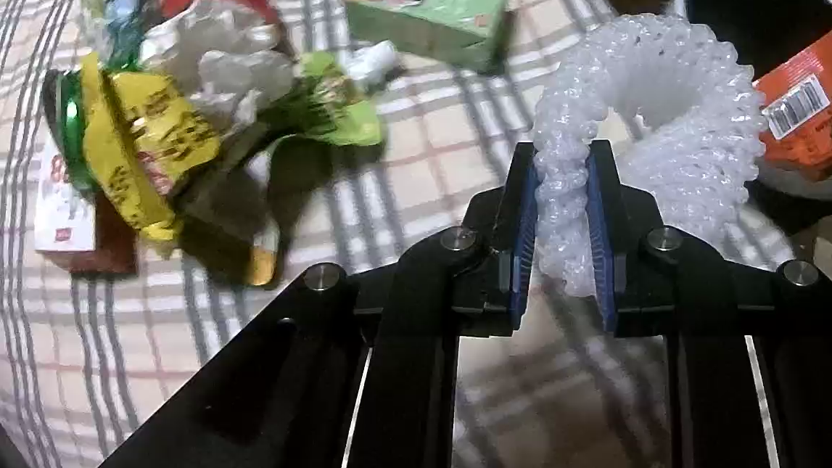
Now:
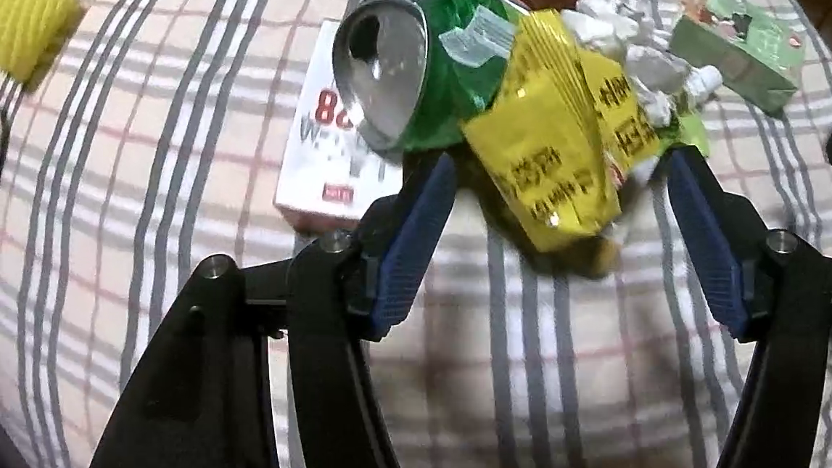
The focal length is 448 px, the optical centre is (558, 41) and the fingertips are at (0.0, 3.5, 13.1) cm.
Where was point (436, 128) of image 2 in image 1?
[82, 171]
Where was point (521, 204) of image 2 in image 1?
[128, 220]
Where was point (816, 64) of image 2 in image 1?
[553, 1]
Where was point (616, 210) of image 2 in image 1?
[169, 215]
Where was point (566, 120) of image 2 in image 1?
[116, 140]
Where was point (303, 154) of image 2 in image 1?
[45, 210]
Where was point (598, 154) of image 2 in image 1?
[134, 165]
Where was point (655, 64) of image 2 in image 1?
[222, 66]
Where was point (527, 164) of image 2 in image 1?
[113, 184]
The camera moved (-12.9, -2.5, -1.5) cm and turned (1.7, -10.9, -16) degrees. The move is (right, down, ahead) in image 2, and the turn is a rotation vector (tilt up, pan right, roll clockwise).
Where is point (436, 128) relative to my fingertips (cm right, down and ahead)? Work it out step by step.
In image 1: (82, 171)
Lens distortion: too large to triangulate
Depth by eye ≈ 13.9 cm
Right of the camera ≈ -3.9 cm
Down from the camera ≈ 2.8 cm
Offset = (right, down, depth) - fingertips = (-3.9, 2.8, 13.9) - (0.0, 3.5, 13.1) = (-3.9, -0.7, 0.8) cm
Would the fingertips close on that exact spot? maybe
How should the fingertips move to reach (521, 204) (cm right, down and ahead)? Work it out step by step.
In image 1: (128, 220)
Lens distortion: too large to triangulate
Depth by eye ≈ 12.8 cm
Right of the camera ≈ -1.1 cm
Down from the camera ≈ 4.9 cm
Offset = (right, down, depth) - fingertips = (-1.1, 4.9, 12.8) - (0.0, 3.5, 13.1) = (-1.1, 1.4, -0.3) cm
Would the fingertips close on that exact spot? maybe
